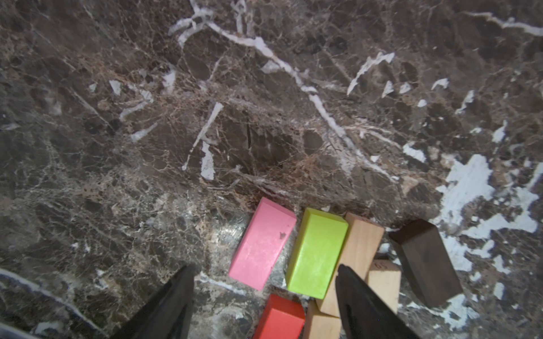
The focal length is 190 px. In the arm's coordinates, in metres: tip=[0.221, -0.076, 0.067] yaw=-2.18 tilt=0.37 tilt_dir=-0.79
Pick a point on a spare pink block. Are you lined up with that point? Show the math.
Spare pink block: at (261, 243)
Where the gripper would land: (261, 235)
Gap right in the image ≈ 0.000 m
Gap up in the image ≈ -0.006 m
Image right, in the arm's axes = (cos(yaw), sin(yaw)) = (cos(-2.18), sin(-2.18)) = (-0.572, -0.820)
Image up, in the arm's axes = (-sin(yaw), cos(yaw)) = (0.820, -0.572)
Move = gap right * image right + gap up * image up = 0.000 * (-0.572, -0.820) + (-0.006) * (0.820, -0.572) = (-0.005, 0.003) m
Target = tip + move = (0.221, -0.076) + (-0.005, 0.003) = (0.216, -0.073) m
Length of the move = sqrt((-0.005)^2 + 0.003^2) = 0.006 m
Lined up (within 0.02 m)? 0.006 < 0.02, so yes
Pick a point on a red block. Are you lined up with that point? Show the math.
Red block: at (279, 319)
Where the gripper would land: (261, 235)
Gap right in the image ≈ 0.013 m
Gap up in the image ≈ -0.066 m
Image right, in the arm's axes = (cos(yaw), sin(yaw)) = (cos(-2.18), sin(-2.18)) = (-0.572, -0.820)
Image up, in the arm's axes = (-sin(yaw), cos(yaw)) = (0.820, -0.572)
Move = gap right * image right + gap up * image up = 0.013 * (-0.572, -0.820) + (-0.066) * (0.820, -0.572) = (-0.062, 0.027) m
Target = tip + move = (0.221, -0.076) + (-0.062, 0.027) = (0.159, -0.049) m
Length of the move = sqrt((-0.062)^2 + 0.027^2) = 0.068 m
Lined up (within 0.02 m)? 0.068 >= 0.02, so no
